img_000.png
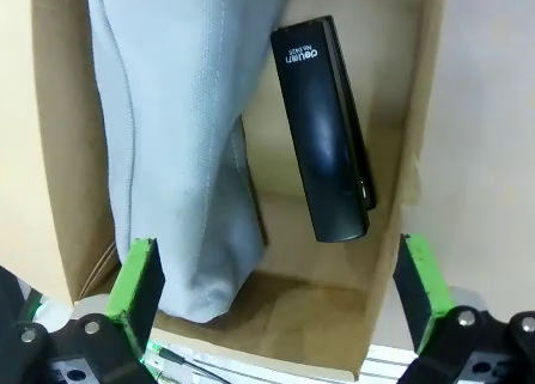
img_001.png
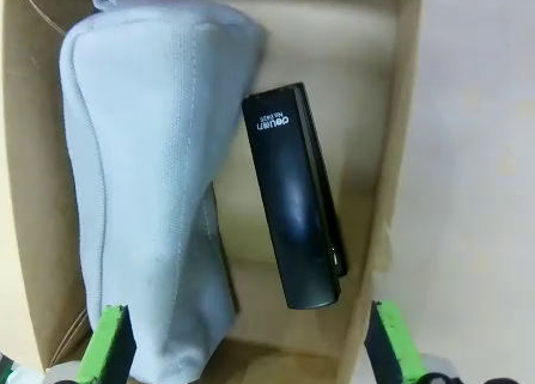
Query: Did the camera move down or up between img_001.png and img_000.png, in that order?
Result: Down.
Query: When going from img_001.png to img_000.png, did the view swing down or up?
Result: Down.
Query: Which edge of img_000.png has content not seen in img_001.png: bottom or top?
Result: Bottom.
